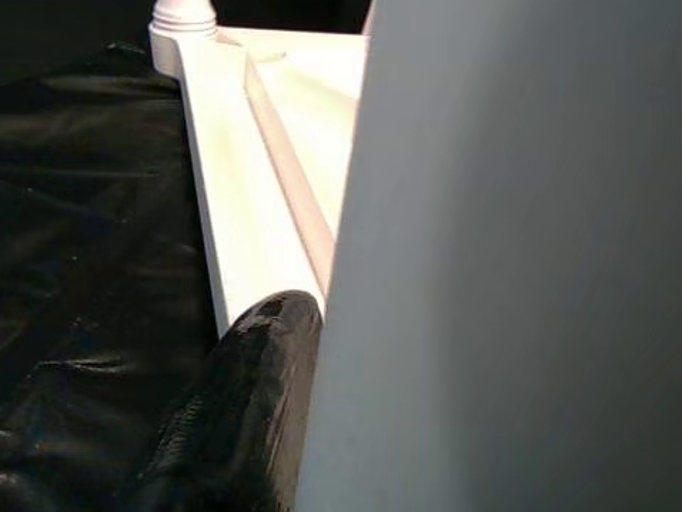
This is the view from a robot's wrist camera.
From the lens, the point at (34,201) is about 0.275 m away.
When the point at (26,362) and the point at (311,504) are compared by camera distance, the farther is the point at (26,362).
Going straight from the point at (26,362) to the point at (34,201) covers 0.100 m.
The vector from the point at (171,420) to the point at (117,184) has a length of 0.258 m.
In this image, the depth of the point at (171,420) is roughly 0.067 m.
